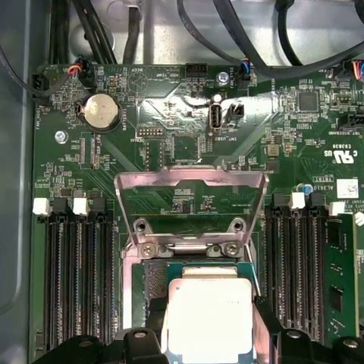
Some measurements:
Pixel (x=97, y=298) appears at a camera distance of 16.9 cm.
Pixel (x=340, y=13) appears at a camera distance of 19.7 cm.
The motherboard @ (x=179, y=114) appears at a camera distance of 17.8 cm.
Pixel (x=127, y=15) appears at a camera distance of 20.0 cm.
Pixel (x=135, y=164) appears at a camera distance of 17.6 cm.
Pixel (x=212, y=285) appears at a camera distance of 14.9 cm.
